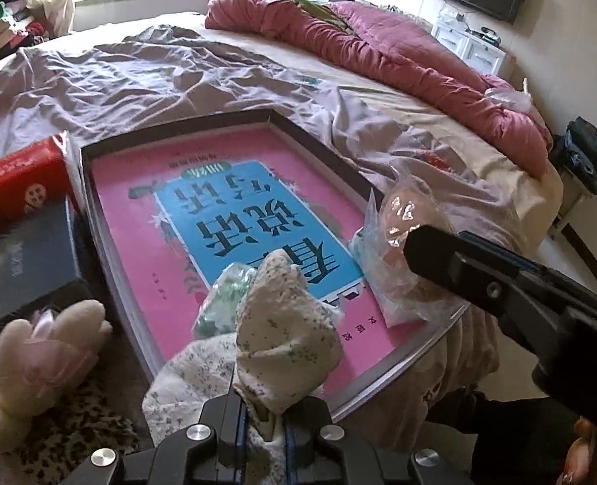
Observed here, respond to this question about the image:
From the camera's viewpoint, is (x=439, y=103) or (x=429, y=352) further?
(x=439, y=103)

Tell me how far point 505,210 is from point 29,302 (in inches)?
19.82

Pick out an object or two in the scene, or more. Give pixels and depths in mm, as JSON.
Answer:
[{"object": "bed", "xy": [119, 81], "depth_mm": 450}, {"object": "dark box", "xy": [28, 267], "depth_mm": 121}, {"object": "floral cloth", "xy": [288, 338], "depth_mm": 83}, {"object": "tray", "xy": [310, 141], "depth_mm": 324}, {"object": "plush toy", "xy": [38, 348], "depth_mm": 91}]

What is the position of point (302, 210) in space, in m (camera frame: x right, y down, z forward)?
(0.004, -0.028, 0.274)

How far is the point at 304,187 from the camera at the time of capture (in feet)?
0.986

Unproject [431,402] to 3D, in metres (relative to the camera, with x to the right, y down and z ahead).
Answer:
(0.117, 0.130, 0.221)

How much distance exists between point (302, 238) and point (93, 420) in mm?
197

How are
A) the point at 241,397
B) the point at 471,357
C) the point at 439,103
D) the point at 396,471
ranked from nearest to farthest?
the point at 396,471 < the point at 241,397 < the point at 471,357 < the point at 439,103

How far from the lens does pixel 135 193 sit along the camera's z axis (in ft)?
0.800

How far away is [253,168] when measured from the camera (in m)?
0.305

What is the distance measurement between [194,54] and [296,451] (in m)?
0.733

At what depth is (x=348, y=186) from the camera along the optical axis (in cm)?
30.0

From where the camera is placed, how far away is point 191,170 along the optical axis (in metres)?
0.282

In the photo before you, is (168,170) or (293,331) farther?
(168,170)

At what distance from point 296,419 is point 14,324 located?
0.126 metres

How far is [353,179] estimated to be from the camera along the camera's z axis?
0.294 meters

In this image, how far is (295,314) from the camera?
0.084m

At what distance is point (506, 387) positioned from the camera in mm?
659
